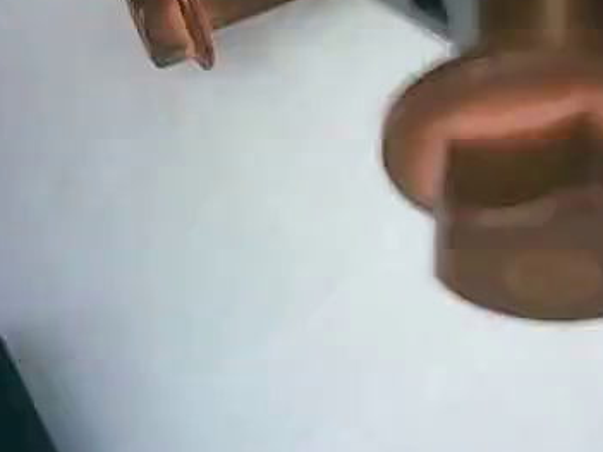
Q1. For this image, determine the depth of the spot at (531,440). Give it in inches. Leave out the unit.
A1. 10.8

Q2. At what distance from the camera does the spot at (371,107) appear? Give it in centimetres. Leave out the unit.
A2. 28.4

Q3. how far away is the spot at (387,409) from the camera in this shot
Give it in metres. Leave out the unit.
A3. 0.283

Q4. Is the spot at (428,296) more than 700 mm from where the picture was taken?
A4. no

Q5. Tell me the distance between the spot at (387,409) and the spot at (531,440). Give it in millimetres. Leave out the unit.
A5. 51

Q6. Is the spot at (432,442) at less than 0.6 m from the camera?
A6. yes

